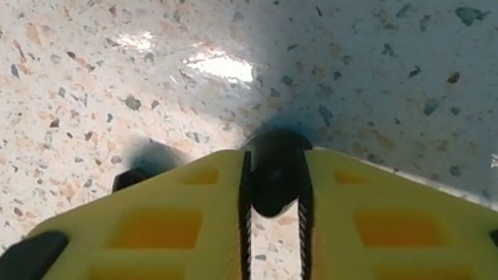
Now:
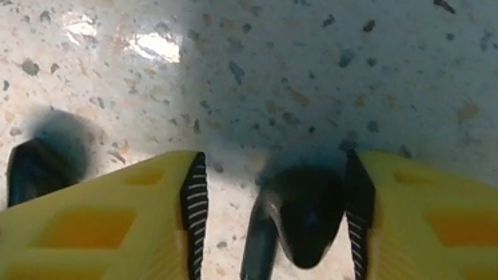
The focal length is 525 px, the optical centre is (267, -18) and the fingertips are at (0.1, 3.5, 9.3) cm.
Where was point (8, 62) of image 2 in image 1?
[113, 97]
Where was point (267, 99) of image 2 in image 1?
[354, 141]
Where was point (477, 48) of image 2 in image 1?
out of view
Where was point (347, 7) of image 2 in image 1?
[433, 59]
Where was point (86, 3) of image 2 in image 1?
[187, 47]
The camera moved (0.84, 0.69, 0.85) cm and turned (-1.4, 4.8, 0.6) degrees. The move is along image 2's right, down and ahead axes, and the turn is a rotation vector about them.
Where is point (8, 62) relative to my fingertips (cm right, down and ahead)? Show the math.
Match in image 1: (113, 97)
Lens distortion: small
Without the rotation = (113, 97) rotated by (1.4, -4.8, -0.6) degrees = (66, 89)
Disparity in x = 66 - 8 = 58 px
Pixels from centre = 66 - 267 = -201 px
Depth = (focal length * move right - pixels from centre * move ahead) / disparity = (525 * 0.84 - (-201) * 0.85) / 58 = (441 - (-170.85)) / 58 = 611.85 / 58 = 10.5 cm
Right of the camera = (x - centre x) * depth / focal length = (8 - 267) * 10.5 / 525 = -5.2 cm
Down from the camera = (y - centre y) * depth / focal length = (62 - (-18)) * 10.5 / 525 = 1.6 cm
Offset = (right, down, depth) - fingertips = (-5.2, 1.6, 10.5) - (0.1, 3.5, 9.3) = (-5.3, -1.9, 1.2) cm
Would closing now pinch that exact spot? no
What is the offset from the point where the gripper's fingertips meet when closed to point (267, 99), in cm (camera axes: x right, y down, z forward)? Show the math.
Match in image 1: (354, 141)
Lens distortion: small
Without the rotation = (354, 141) rotated by (1.4, -4.8, -0.6) degrees = (310, 125)
Disparity in x = 310 - 267 = 43 px
Pixels from centre = 310 - 267 = 43 px
Depth = (focal length * move right - pixels from centre * move ahead) / disparity = (525 * 0.84 - 43 * 0.85) / 43 = (441 - 36.55) / 43 = 404.45 / 43 = 9.4 cm
Right of the camera = (x - centre x) * depth / focal length = (267 - 267) * 9.4 / 525 = 0.0 cm
Down from the camera = (y - centre y) * depth / focal length = (99 - (-18)) * 9.4 / 525 = 2.1 cm
Offset = (right, down, depth) - fingertips = (0.0, 2.1, 9.4) - (0.1, 3.5, 9.3) = (-0.1, -1.4, 0.1) cm
Would closing now pinch that exact spot? maybe
